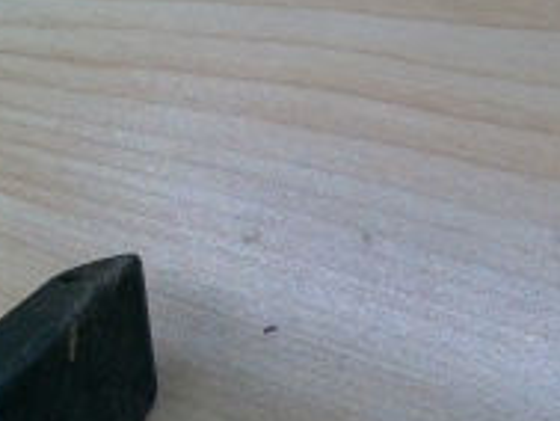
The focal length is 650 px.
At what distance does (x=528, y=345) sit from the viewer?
97mm

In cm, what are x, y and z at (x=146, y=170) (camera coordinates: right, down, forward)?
(-2.4, -0.7, 12.4)

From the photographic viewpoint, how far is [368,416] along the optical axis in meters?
0.095

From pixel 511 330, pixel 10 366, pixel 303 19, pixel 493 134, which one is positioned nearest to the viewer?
pixel 10 366

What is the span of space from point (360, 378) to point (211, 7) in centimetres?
8.8

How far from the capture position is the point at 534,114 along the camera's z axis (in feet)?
0.396

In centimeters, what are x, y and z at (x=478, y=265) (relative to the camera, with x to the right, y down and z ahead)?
(3.4, 0.9, 10.6)

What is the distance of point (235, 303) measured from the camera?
10.8cm

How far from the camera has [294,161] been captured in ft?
0.399

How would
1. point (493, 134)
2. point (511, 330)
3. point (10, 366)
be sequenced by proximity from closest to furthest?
1. point (10, 366)
2. point (511, 330)
3. point (493, 134)

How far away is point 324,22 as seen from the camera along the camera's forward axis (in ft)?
0.457

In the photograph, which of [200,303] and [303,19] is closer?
[200,303]

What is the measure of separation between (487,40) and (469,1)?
0.012m

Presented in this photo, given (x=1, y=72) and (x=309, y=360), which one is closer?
(x=309, y=360)

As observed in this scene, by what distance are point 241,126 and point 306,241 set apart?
0.029m

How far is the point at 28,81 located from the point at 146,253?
49 mm

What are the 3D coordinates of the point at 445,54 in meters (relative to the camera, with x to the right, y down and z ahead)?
(0.034, -0.032, 0.131)

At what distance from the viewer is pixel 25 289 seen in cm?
11.4

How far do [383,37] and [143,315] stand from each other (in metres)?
0.079

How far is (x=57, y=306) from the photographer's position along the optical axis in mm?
77

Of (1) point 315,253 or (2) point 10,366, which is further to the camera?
(1) point 315,253

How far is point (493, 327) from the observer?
0.100 m
